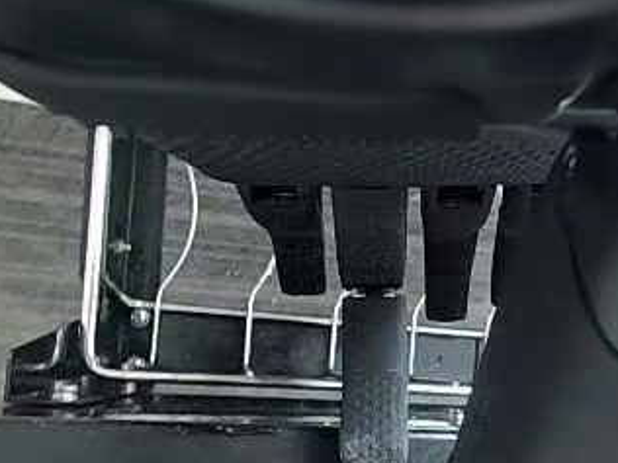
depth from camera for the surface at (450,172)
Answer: 8.0 centimetres
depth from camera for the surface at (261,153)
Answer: 8.2 centimetres
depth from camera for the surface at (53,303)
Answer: 72.3 centimetres
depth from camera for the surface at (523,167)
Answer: 7.3 centimetres
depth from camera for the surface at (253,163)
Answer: 8.6 centimetres
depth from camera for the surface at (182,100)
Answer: 6.8 centimetres
